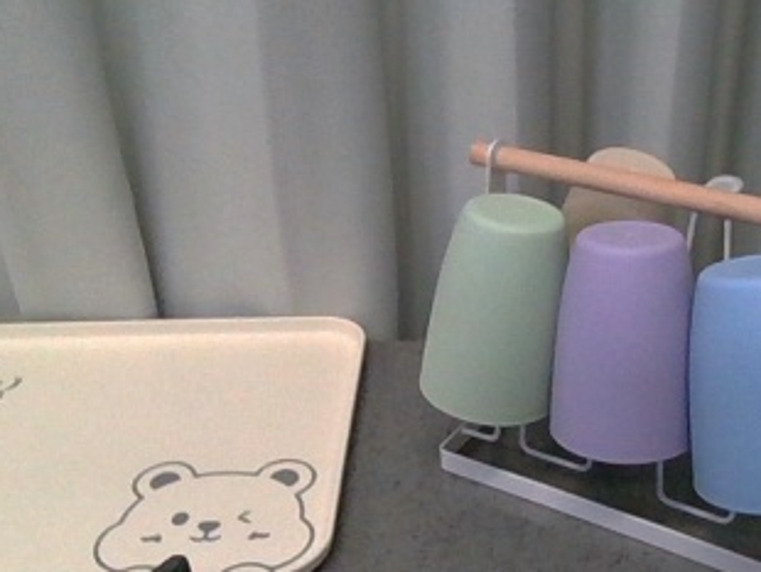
Operator: Which half of a mirrored copy of this photo contains the green cup, left or right?
Robot: left
Operator: From the middle of the image, which direction, left or right, should a sideways sweep go so that it reaches the border having never met the green cup?
Robot: left
